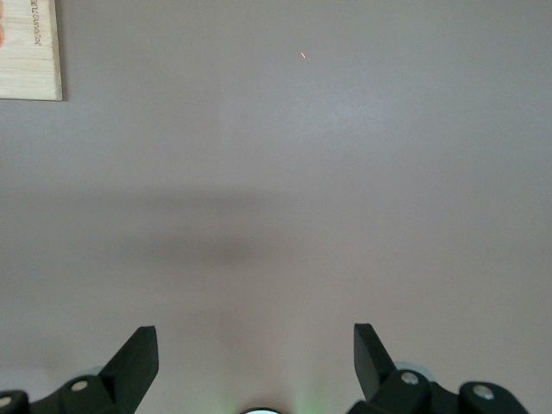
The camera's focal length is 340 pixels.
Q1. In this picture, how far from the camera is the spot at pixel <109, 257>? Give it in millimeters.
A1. 627

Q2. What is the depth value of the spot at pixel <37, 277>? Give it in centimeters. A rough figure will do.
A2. 64

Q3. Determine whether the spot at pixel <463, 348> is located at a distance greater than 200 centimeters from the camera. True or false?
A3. false

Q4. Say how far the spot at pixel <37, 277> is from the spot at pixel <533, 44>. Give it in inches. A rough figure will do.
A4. 39

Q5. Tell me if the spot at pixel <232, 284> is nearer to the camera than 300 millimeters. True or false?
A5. false

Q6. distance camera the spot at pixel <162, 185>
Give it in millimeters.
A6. 601

